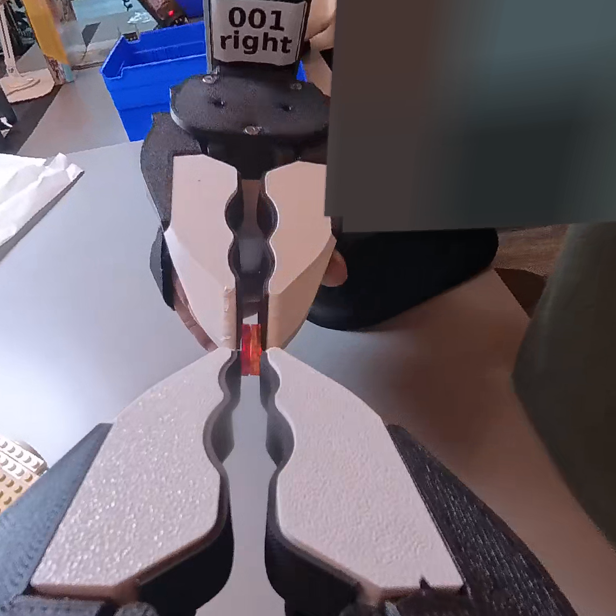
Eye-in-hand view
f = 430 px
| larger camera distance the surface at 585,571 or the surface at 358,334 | surface at 358,334 |
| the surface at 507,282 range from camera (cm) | 38 |
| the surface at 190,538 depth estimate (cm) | 6 |
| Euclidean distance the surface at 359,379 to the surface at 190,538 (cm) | 25 |
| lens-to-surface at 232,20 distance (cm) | 20 |
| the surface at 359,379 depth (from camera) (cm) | 30 |
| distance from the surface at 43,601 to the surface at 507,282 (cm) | 38 |
